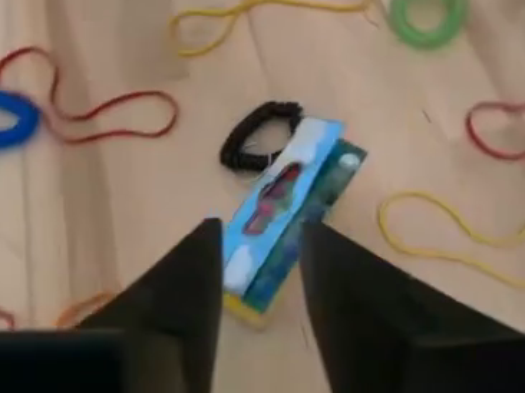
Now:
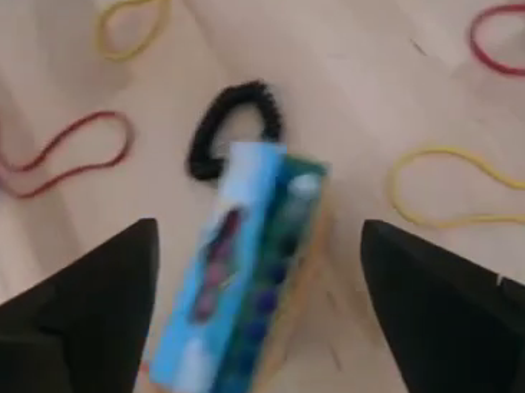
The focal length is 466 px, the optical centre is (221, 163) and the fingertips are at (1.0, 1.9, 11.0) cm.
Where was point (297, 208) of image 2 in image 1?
[342, 175]
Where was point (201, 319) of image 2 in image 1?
[252, 233]
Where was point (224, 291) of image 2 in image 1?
[273, 218]
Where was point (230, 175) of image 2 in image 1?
[295, 139]
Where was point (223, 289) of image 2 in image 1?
[272, 216]
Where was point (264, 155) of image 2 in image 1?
[328, 131]
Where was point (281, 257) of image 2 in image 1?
[322, 204]
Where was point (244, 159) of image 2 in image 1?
[311, 130]
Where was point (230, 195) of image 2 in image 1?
[292, 153]
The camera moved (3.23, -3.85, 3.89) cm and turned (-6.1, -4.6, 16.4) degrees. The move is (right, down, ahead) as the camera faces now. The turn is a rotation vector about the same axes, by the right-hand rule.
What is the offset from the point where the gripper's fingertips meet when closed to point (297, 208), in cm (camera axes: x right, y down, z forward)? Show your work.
Match in image 1: (342, 175)
Lens distortion: small
Without the rotation = (342, 175) rotated by (6.1, 4.6, -16.4) degrees = (375, 84)
Shift in y = 84 − 208 = -124 px
Pixels from centre = 84 − 163 = -79 px
Depth = (focal length × move down − pixels from centre × move ahead) / shift = (466 × (-3.85) − (-79) × 3.89) / (-124) = (-1794.1 − (-307.31)) / (-124) = -1486.79 / (-124) = 12.0 cm
Right of the camera = (x − centre x) × depth / focal length = (297 − 221) × 12.0 / 466 = 2.0 cm
Down from the camera = (y − centre y) × depth / focal length = (208 − 163) × 12.0 / 466 = 1.2 cm
From the fingertips = (right, down, depth) − fingertips = (2.0, 1.2, 12.0) − (1.0, 1.9, 11.0) = (1.0, -0.7, 1.0) cm
Between the fingers? maybe
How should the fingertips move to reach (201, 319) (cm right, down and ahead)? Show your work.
Match in image 1: (252, 233)
Lens distortion: small
Without the rotation = (252, 233) rotated by (6.1, 4.6, -16.4) degrees = (300, 167)
Shift in y = 167 − 319 = -152 px
Pixels from centre = 167 − 163 = 4 px
Depth = (focal length × move down − pixels from centre × move ahead) / shift = (466 × (-3.85) − 4 × 3.89) / (-152) = (-1794.1 − 15.56) / (-152) = -1809.66 / (-152) = 11.9 cm
Right of the camera = (x − centre x) × depth / focal length = (201 − 221) × 11.9 / 466 = -0.5 cm
Down from the camera = (y − centre y) × depth / focal length = (319 − 163) × 11.9 / 466 = 4.0 cm
From the fingertips = (right, down, depth) − fingertips = (-0.5, 4.0, 11.9) − (1.0, 1.9, 11.0) = (-1.5, 2.1, 0.9) cm
Between the fingers? no
